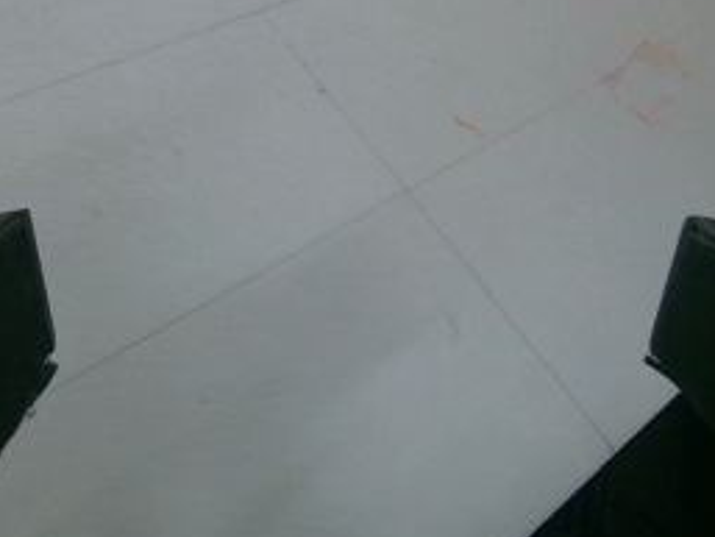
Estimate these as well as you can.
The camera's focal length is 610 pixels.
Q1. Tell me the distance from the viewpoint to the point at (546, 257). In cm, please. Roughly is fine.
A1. About 22 cm from the camera.

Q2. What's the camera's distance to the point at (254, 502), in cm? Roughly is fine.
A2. Close to 16 cm.

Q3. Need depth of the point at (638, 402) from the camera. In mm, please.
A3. 203 mm from the camera.

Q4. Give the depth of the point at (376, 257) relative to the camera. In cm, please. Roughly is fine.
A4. The point at (376, 257) sits about 20 cm away.

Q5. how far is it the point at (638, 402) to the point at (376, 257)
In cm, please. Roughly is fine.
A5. That's roughly 10 cm.

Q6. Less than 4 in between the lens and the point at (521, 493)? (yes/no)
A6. no

